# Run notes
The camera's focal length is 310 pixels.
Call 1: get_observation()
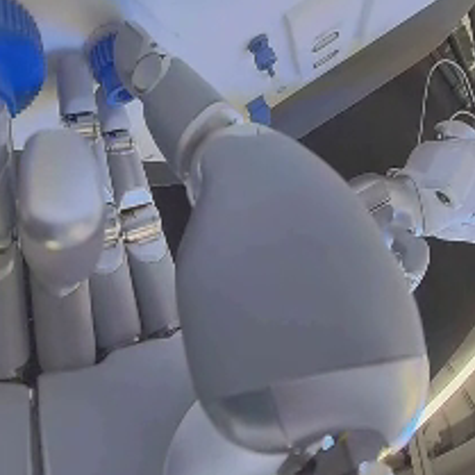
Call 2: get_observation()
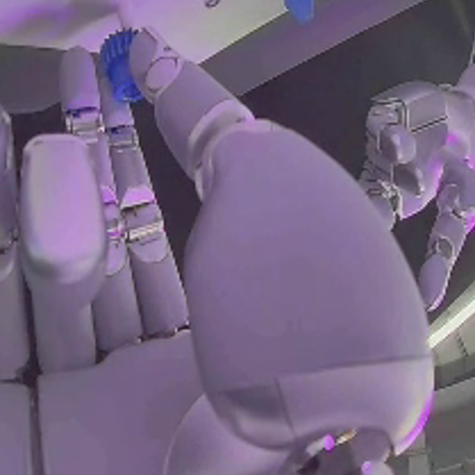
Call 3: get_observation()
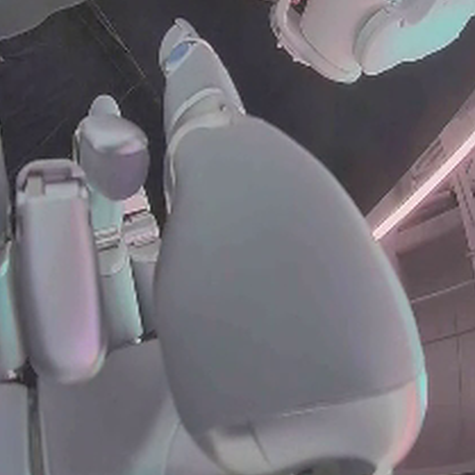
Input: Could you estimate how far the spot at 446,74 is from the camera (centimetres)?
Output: 105.7 cm
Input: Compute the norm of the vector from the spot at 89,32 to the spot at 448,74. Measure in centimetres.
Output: 138.5 cm
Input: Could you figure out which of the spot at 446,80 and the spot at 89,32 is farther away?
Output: The spot at 446,80
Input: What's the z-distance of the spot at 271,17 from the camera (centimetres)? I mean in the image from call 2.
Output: 23.6 cm
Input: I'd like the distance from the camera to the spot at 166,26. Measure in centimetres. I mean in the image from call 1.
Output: 11.4 cm
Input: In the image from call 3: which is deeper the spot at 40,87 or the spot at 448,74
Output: The spot at 448,74
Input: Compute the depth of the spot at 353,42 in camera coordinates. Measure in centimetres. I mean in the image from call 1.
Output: 25.3 cm
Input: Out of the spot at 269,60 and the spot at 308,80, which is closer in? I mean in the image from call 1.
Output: The spot at 269,60
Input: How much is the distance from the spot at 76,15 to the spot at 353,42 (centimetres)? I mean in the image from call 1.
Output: 25.2 cm
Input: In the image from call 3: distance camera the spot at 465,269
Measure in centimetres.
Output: 233.9 cm
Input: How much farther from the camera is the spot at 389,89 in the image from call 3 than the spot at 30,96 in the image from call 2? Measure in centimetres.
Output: 91.1 cm
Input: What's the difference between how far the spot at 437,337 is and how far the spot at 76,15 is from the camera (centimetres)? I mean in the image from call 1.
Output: 113.5 cm
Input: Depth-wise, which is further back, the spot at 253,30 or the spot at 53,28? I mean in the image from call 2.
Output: The spot at 253,30
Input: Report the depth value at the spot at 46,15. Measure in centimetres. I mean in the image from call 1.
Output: 7.8 cm
